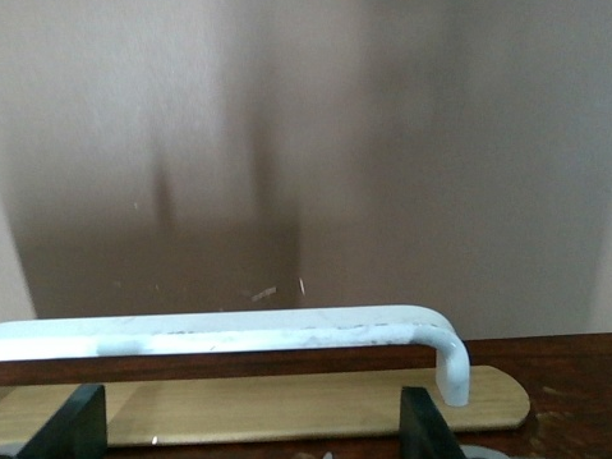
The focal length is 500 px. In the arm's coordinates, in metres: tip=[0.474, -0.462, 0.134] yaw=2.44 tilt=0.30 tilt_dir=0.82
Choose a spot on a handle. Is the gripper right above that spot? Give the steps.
Handle: pixel (205, 335)
Spot straight below the gripper: (269, 224)
Gap right in the picture ≈ -0.015 m
Gap up in the picture ≈ 0.024 m, ignoring height (the point only appears below the landing spot because of the viewpoint)
Picture right, in the arm's axes = (cos(yaw), sin(yaw)) = (cos(2.44), sin(2.44)) = (-0.764, 0.645)
Picture up, in the arm's axes = (-sin(yaw), cos(yaw)) = (-0.645, -0.764)
Move = gap right × picture right + gap up × picture up = -0.015 × (-0.764, 0.645) + 0.024 × (-0.645, -0.764) = (-0.004, -0.028) m
New position = tip + move = (0.474, -0.462) + (-0.004, -0.028) = (0.470, -0.490) m
Distance to move = √((-0.004)² + (-0.028)²) = 0.028 m
Lined up (within 0.02 m)? 0.028 ≥ 0.02, so no
